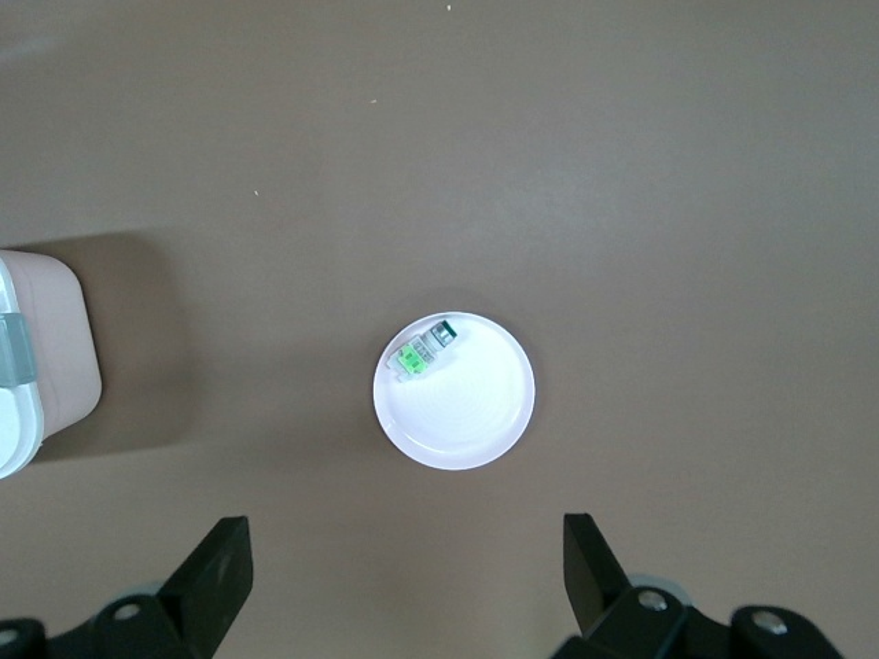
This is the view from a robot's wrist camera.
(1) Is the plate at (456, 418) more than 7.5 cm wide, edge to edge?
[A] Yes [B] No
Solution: A
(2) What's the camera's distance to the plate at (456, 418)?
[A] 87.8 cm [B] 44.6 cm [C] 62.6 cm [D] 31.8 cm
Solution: C
